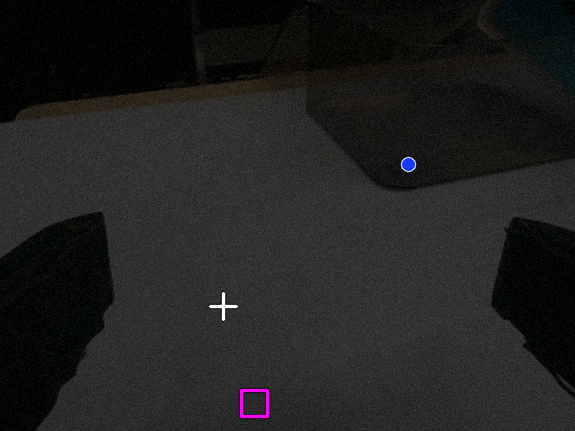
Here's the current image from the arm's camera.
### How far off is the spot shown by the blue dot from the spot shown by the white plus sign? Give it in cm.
15.5 cm

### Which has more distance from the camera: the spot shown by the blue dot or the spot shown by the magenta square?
The spot shown by the blue dot

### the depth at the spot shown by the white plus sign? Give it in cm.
19.3 cm

